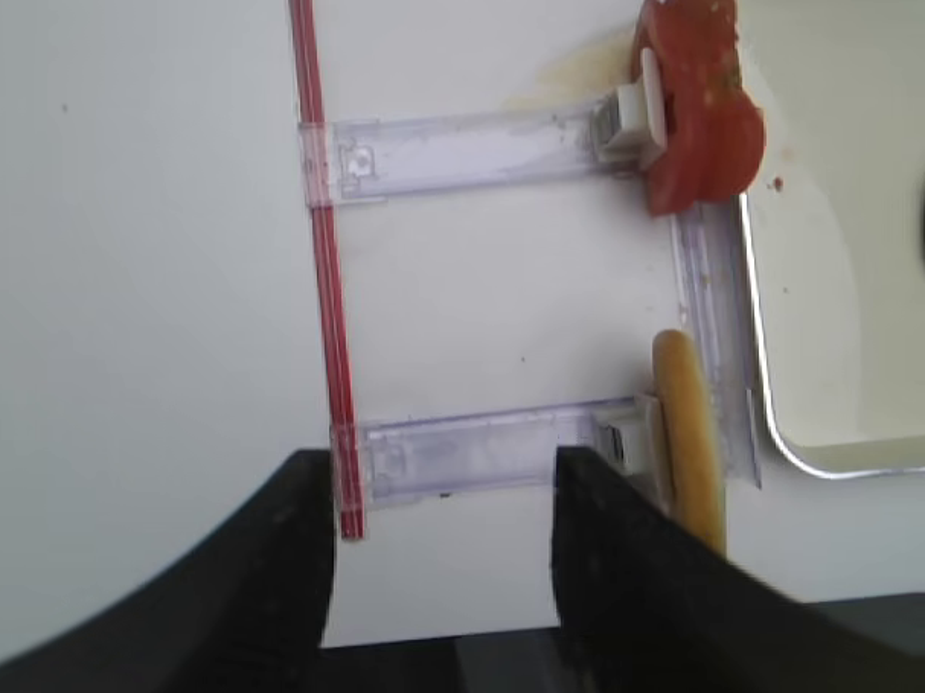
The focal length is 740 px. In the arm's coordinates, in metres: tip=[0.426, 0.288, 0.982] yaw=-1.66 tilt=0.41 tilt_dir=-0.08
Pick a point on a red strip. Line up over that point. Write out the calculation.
Red strip: at (304, 23)
Where the gripper would land: (438, 408)
Error right in the image ≈ -0.061 m
Error up in the image ≈ 0.177 m
Image right, in the arm's axes = (cos(yaw), sin(yaw)) = (cos(-1.66), sin(-1.66)) = (-0.089, -0.996)
Image up, in the arm's axes = (-sin(yaw), cos(yaw)) = (0.996, -0.089)
Move = error right * image right + error up * image up = -0.061 * (-0.089, -0.996) + 0.177 * (0.996, -0.089) = (0.182, 0.045) m
Target = tip + move = (0.426, 0.288) + (0.182, 0.045) = (0.608, 0.333) m
Distance to move = sqrt(0.182^2 + 0.045^2) = 0.187 m
Lined up before moving (within 0.02 m)? 0.187 >= 0.02, so no
